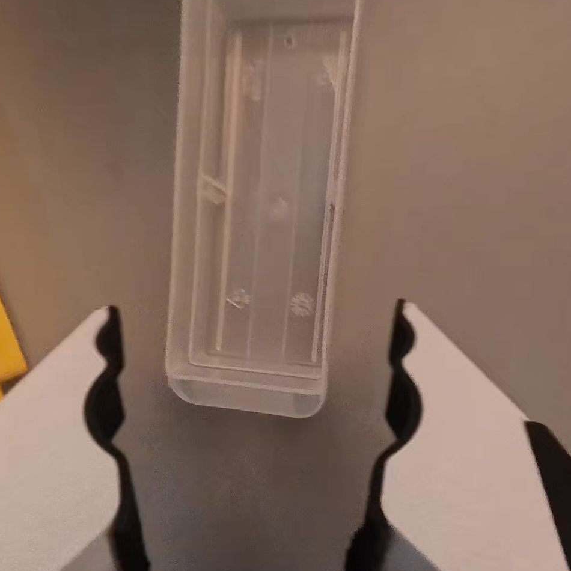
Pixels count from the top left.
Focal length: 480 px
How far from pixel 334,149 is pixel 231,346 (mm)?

88 mm.

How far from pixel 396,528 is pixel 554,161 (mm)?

161 mm.

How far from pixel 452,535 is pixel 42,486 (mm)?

63 mm.

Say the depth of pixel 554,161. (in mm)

185 mm.

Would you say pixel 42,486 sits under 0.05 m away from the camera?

No.

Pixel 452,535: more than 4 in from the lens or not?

No.

